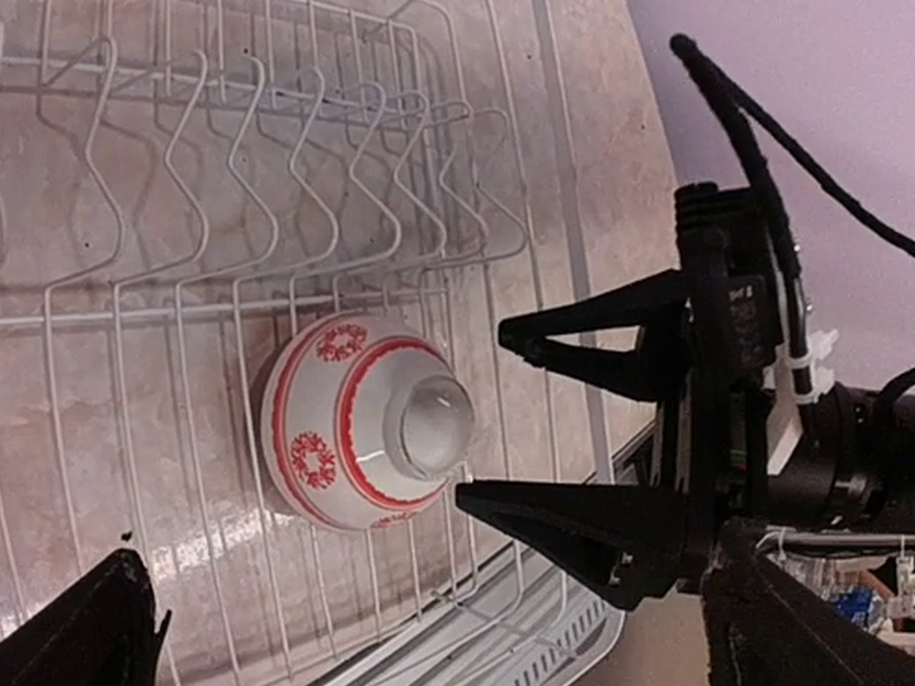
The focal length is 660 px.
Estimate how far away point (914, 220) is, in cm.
58.1
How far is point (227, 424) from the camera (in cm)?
30.8
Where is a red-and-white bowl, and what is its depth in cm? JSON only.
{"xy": [369, 417], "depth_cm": 27.8}
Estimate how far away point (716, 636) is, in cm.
8.5
